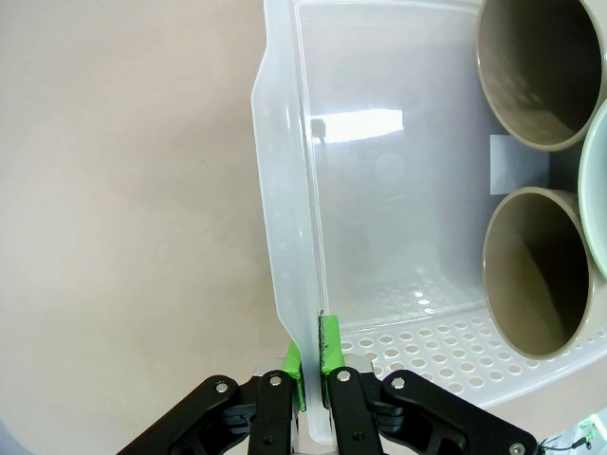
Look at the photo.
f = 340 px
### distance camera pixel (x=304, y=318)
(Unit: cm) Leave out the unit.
11.7

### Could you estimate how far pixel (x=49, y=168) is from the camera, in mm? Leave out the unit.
193

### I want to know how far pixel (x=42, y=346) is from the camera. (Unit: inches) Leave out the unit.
9.3

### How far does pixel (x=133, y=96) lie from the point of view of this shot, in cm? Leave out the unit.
18.1

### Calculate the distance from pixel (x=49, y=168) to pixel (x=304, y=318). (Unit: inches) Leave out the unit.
8.2

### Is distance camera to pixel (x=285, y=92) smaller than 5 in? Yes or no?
yes

